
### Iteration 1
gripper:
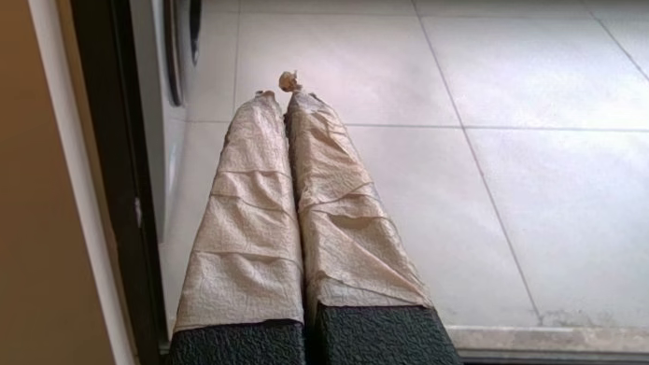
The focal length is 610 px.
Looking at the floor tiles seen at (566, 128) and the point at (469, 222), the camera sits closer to the point at (469, 222).

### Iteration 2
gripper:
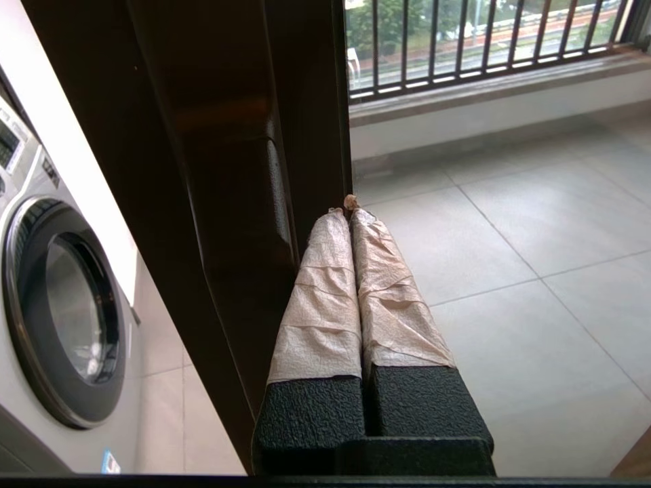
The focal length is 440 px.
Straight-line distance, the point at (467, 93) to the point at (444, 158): 0.31 metres.
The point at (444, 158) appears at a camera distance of 2.21 metres.

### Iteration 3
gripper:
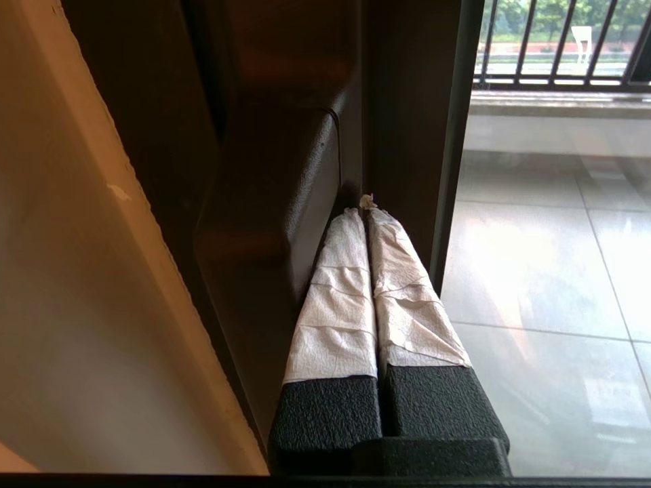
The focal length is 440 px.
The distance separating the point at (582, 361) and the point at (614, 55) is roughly 1.32 metres.
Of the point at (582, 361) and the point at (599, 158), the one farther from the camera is the point at (599, 158).
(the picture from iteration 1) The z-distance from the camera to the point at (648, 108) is 1.86 metres.
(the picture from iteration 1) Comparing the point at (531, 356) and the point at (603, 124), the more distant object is the point at (603, 124).
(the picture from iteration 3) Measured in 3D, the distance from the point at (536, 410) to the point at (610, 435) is 0.18 metres.
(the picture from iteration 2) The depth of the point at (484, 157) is 2.20 metres.
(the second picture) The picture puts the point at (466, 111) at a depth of 2.11 metres.
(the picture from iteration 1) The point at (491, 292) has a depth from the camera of 1.30 metres.
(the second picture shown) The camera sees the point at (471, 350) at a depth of 1.37 metres.
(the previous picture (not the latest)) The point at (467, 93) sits 2.10 metres from the camera.
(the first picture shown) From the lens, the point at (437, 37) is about 2.06 metres away.
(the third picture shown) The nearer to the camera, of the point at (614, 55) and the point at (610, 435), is the point at (610, 435).
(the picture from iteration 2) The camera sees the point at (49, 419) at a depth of 0.70 metres.
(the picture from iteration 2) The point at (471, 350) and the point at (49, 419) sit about 1.12 metres from each other.
